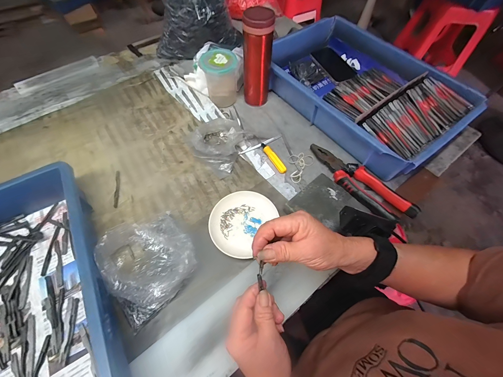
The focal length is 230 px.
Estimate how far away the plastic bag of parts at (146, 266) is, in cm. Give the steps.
Edge pixels: (117, 225), (166, 305)
True size across the line of sight ~ 14.4 cm
Size in the image = sqrt((166 - 117)**2 + (305 - 225)**2) = 94 px
Distance = focal length * true size / size in the image = 230 * 14.4 / 94 = 35.2 cm
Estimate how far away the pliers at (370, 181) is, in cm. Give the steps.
Edge pixels: (311, 144), (411, 217)
True size across the line of sight ~ 24.0 cm
Size in the image = sqrt((411 - 311)**2 + (217 - 144)**2) = 124 px
Distance = focal length * true size / size in the image = 230 * 24.0 / 124 = 44.5 cm
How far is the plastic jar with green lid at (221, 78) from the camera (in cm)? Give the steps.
Edge pixels: (213, 49), (232, 105)
True size across the line of sight ~ 13.6 cm
Size in the image = sqrt((232 - 213)**2 + (105 - 49)**2) = 59 px
Distance = focal length * true size / size in the image = 230 * 13.6 / 59 = 53.0 cm
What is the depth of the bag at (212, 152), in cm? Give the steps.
Edge pixels: (189, 134), (231, 172)
True size across the line of sight ~ 11.9 cm
Size in the image = sqrt((231 - 189)**2 + (172 - 134)**2) = 57 px
Distance = focal length * true size / size in the image = 230 * 11.9 / 57 = 48.0 cm
